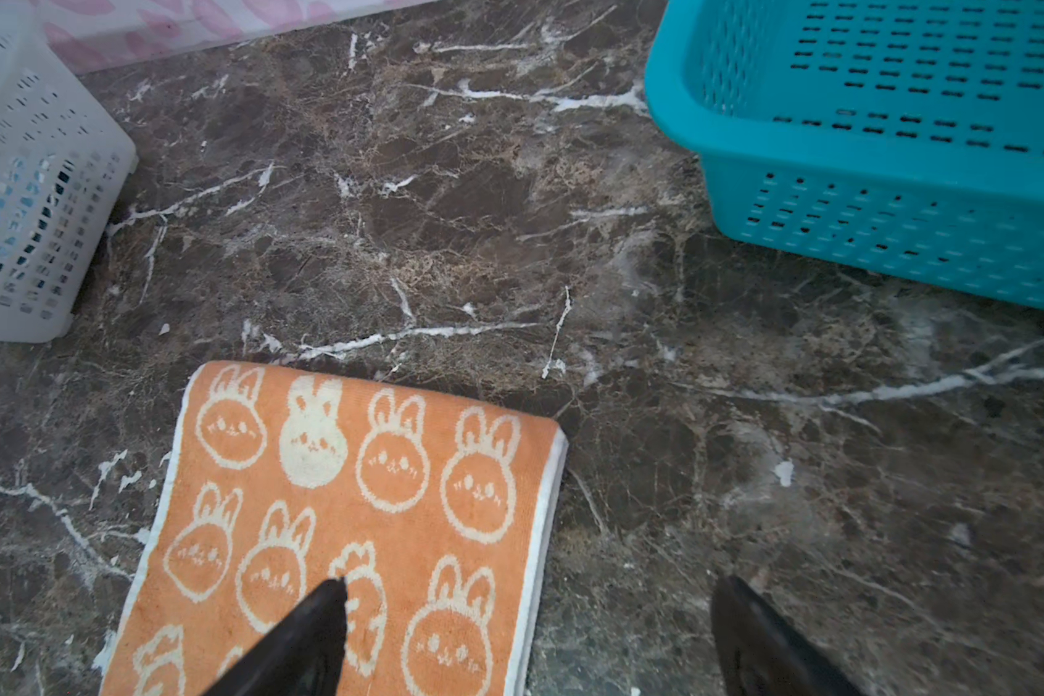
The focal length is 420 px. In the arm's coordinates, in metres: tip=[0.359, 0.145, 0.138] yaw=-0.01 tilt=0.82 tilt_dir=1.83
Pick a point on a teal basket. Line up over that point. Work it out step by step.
Teal basket: at (861, 174)
Going straight down, the gripper lands at: (593, 548)
Gap right in the picture ≈ 0.097 m
Gap up in the picture ≈ 0.106 m
Picture right, in the arm's axes = (cos(yaw), sin(yaw)) = (cos(-0.01), sin(-0.01)) = (1.000, -0.010)
Picture up, in the arm's axes = (-sin(yaw), cos(yaw)) = (0.010, 1.000)
Move = gap right × picture right + gap up × picture up = 0.097 × (1.000, -0.010) + 0.106 × (0.010, 1.000) = (0.098, 0.105) m
Target = tip + move = (0.359, 0.145) + (0.098, 0.105) = (0.457, 0.250) m
Length of the move = √(0.098² + 0.105²) = 0.144 m
Lined up already (within 0.02 m)? 0.144 ≥ 0.02, so no
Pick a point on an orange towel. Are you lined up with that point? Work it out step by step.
Orange towel: at (392, 488)
Going straight down, the gripper lands at: (593, 548)
Gap right in the picture ≈ -0.114 m
Gap up in the picture ≈ 0.029 m
Picture right, in the arm's axes = (cos(yaw), sin(yaw)) = (cos(-0.01), sin(-0.01)) = (1.000, -0.010)
Picture up, in the arm's axes = (-sin(yaw), cos(yaw)) = (0.010, 1.000)
Move = gap right × picture right + gap up × picture up = -0.114 × (1.000, -0.010) + 0.029 × (0.010, 1.000) = (-0.114, 0.030) m
Target = tip + move = (0.359, 0.145) + (-0.114, 0.030) = (0.245, 0.175) m
Length of the move = √((-0.114)² + 0.030²) = 0.118 m
Lined up (within 0.02 m)? 0.118 ≥ 0.02, so no
